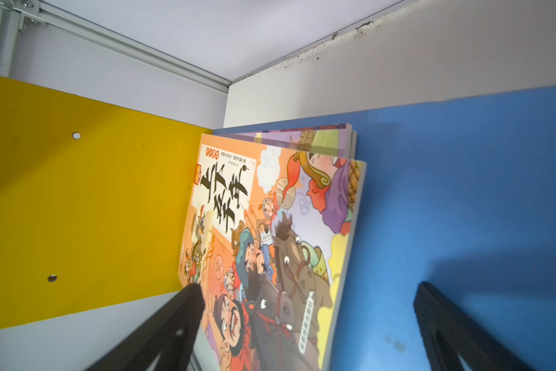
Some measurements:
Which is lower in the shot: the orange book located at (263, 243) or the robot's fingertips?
the robot's fingertips
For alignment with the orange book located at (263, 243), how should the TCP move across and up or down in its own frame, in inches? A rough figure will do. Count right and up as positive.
(-1, -1)
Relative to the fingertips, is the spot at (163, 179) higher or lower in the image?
higher
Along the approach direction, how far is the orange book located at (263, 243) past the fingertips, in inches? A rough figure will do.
2
